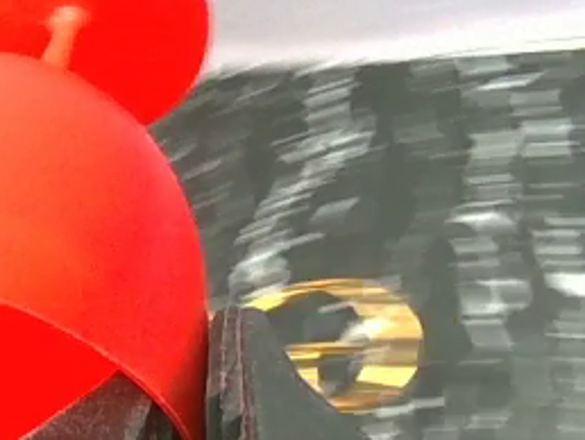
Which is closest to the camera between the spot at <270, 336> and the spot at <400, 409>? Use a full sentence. In the comparison between the spot at <270, 336> and the spot at <400, 409>, the closer to the camera is the spot at <270, 336>.
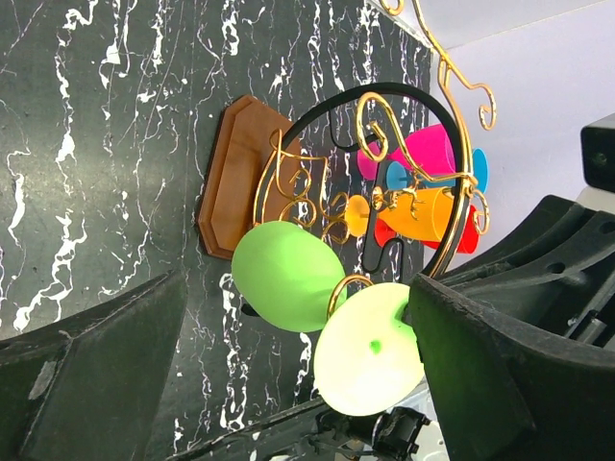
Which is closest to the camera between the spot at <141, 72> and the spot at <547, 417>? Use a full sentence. In the comparison between the spot at <141, 72> and the spot at <547, 417>, the closer to the camera is the spot at <547, 417>.
